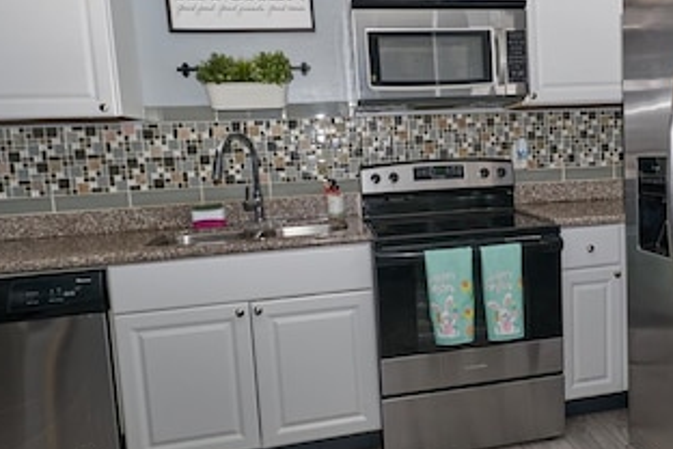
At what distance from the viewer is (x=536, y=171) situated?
9.19ft

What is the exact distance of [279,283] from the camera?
220cm

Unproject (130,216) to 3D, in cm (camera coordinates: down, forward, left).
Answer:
(-4, 279, 87)

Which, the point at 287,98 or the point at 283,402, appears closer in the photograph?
the point at 283,402

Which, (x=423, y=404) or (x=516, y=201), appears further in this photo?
(x=516, y=201)

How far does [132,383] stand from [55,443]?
0.30 meters

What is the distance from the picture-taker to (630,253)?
185 cm

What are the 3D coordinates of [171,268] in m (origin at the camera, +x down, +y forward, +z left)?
(0.15, 2.19, 0.54)

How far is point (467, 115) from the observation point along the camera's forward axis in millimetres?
2746

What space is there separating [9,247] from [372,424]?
1570mm

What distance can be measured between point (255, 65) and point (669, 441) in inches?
83.4

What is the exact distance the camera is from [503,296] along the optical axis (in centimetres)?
213

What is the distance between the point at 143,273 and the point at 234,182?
0.72m

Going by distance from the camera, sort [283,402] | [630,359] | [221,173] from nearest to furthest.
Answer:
[630,359]
[283,402]
[221,173]

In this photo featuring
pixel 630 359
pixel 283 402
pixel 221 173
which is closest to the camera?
pixel 630 359

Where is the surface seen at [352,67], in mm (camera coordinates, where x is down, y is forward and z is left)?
(-703, 2578, -93)

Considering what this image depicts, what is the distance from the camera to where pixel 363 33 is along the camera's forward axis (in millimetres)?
2346

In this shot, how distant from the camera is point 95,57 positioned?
2.40 m

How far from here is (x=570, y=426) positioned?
2343mm

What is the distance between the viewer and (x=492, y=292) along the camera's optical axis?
2.13m

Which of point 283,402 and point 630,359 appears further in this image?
point 283,402

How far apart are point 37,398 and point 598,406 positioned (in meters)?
2.15

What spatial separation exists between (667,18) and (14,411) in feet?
8.00
